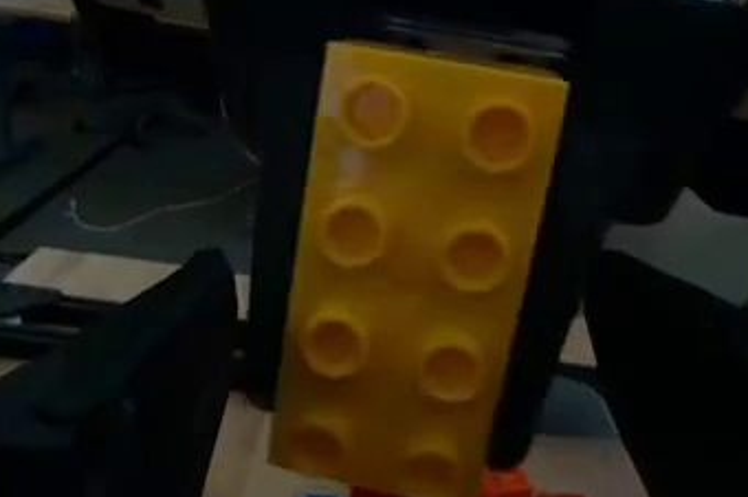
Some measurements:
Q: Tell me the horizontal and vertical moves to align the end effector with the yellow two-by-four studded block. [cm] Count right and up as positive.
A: [-0.2, +1.2]
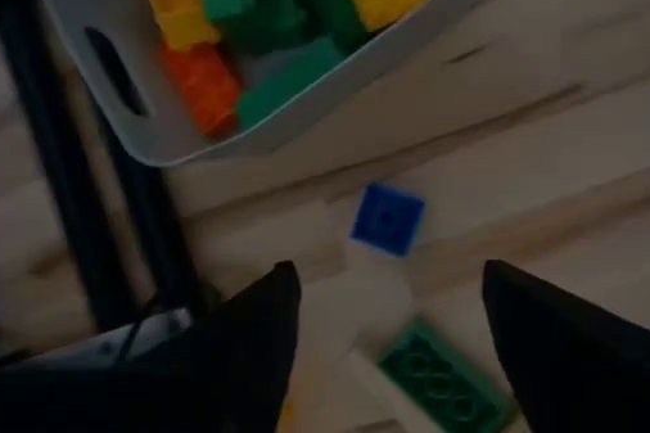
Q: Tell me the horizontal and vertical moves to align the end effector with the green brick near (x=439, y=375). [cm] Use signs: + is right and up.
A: [+3.4, -10.6]
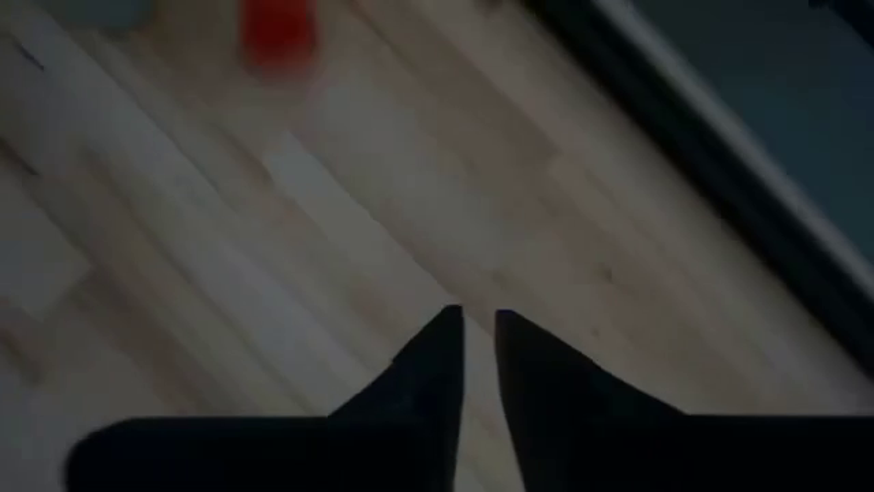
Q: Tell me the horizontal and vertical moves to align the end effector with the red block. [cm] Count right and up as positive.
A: [-9.4, +8.0]
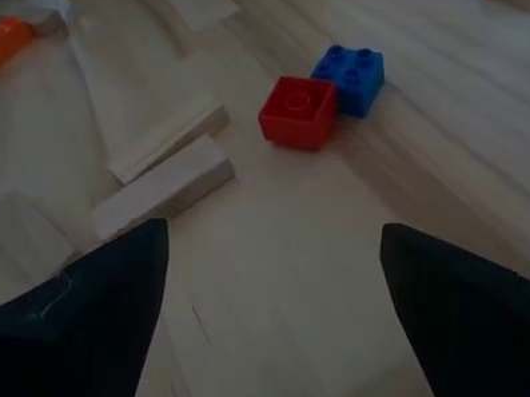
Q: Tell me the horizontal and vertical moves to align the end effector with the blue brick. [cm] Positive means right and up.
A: [+4.7, +1.8]
